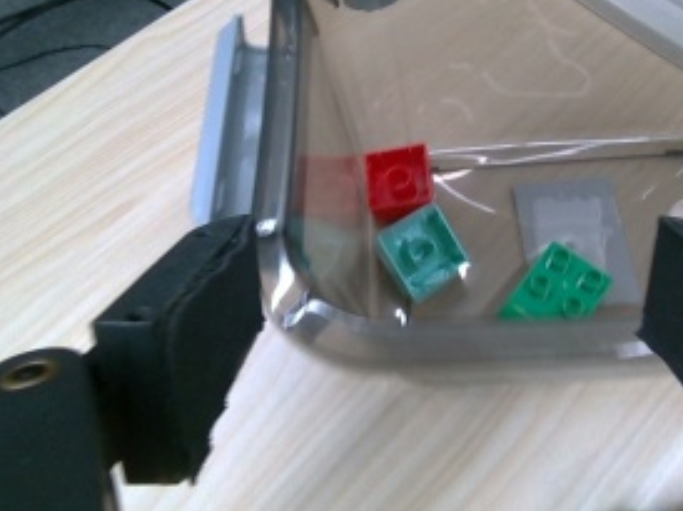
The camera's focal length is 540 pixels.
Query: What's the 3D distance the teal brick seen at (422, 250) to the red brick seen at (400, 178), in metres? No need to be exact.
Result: Around 0.04 m
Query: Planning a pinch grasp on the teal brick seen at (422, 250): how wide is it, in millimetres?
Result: Around 34 mm
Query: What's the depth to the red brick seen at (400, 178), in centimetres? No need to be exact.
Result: Around 27 cm
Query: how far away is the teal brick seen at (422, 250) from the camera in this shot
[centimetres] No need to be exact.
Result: Around 26 cm
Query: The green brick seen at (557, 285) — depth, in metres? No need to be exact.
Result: Around 0.24 m
